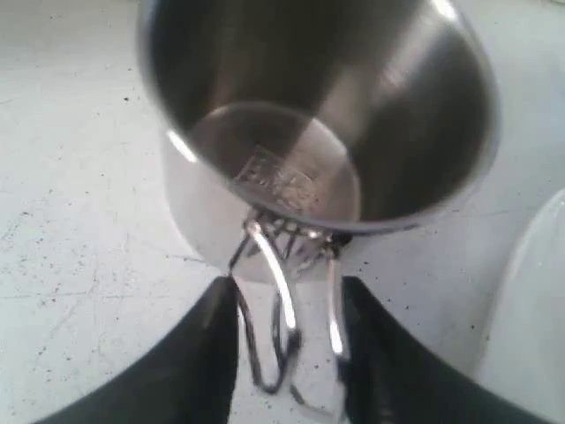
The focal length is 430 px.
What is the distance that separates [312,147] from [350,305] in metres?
0.08

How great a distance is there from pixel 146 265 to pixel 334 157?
0.08 m

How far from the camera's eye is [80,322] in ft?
0.43

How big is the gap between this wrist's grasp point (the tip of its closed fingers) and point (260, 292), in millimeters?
30

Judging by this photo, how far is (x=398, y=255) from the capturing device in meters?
0.17

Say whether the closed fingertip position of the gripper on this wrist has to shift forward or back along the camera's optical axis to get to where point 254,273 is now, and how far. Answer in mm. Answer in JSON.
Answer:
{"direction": "forward", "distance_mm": 28}

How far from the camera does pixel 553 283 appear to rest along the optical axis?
0.593ft

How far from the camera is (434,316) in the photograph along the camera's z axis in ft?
0.53

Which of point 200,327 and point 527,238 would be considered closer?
point 200,327

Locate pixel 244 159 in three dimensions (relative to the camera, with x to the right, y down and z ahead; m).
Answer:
(-0.013, -0.012, 0.154)

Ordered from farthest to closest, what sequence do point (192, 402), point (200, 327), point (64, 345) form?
1. point (64, 345)
2. point (200, 327)
3. point (192, 402)

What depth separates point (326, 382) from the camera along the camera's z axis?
14.3 centimetres

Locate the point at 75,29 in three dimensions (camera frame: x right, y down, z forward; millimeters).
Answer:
(-80, -63, 170)

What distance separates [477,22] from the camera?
230mm

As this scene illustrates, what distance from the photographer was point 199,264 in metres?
0.15

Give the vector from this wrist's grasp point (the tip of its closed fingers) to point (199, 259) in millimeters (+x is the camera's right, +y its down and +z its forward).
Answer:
(-29, -9, 29)

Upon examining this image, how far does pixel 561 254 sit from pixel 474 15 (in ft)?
0.42

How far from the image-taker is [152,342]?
0.443 ft

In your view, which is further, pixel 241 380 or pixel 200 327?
pixel 241 380

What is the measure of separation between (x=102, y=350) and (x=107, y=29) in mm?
121

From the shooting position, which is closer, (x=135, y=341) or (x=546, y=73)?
(x=135, y=341)

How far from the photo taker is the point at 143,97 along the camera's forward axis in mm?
167

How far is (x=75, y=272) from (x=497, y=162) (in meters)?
0.18

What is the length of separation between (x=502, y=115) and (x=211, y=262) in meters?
0.15

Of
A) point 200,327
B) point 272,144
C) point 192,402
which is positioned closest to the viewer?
point 192,402

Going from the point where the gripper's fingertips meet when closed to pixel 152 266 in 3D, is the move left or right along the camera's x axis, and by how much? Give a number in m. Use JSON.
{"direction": "left", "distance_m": 0.044}

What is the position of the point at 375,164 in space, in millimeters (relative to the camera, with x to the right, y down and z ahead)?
(34, -10, 155)
